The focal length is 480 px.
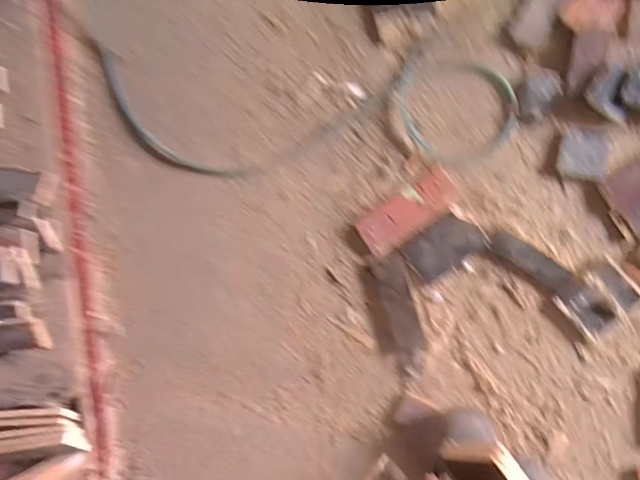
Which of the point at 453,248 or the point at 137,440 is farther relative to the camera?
the point at 137,440

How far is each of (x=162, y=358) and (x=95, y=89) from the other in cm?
58.0

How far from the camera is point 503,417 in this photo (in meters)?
0.90

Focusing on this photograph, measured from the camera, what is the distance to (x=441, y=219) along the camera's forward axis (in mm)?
884

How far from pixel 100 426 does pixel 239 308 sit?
1.206ft

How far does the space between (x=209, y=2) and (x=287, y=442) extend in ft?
2.92

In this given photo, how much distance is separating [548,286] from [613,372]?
0.641ft

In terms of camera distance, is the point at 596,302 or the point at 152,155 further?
the point at 152,155

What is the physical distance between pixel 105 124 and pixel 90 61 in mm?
133

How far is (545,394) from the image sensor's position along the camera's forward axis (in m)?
0.89

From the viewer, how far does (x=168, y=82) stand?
984mm

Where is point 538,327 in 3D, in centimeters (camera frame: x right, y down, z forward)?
(41.5, 16.6, 88.9)

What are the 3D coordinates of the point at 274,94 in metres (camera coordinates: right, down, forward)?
(-0.089, -0.288, 0.959)

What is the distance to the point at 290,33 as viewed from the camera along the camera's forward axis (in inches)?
37.27

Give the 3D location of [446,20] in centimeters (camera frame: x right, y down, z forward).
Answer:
(23.8, -41.3, 89.0)

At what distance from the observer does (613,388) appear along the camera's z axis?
33.83 inches

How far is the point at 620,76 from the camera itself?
80.4 cm

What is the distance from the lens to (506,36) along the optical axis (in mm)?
875

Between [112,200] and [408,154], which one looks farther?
[112,200]

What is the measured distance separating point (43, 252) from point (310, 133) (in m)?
0.55

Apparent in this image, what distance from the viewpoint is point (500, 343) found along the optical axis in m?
0.90
